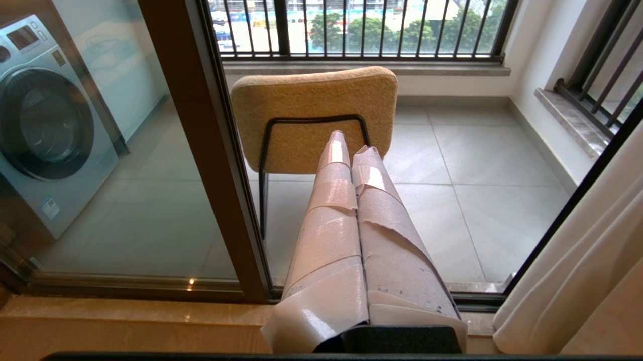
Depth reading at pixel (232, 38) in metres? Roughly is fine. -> 2.3 meters.
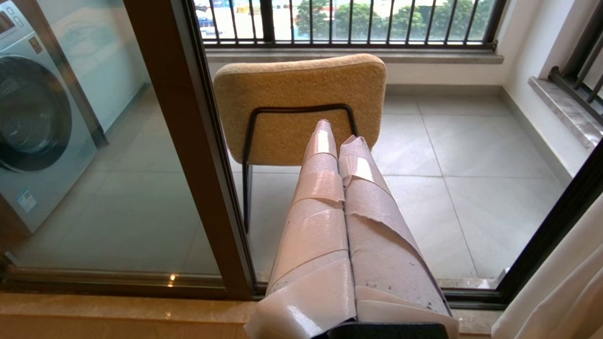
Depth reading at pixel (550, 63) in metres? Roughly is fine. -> 1.9 meters.
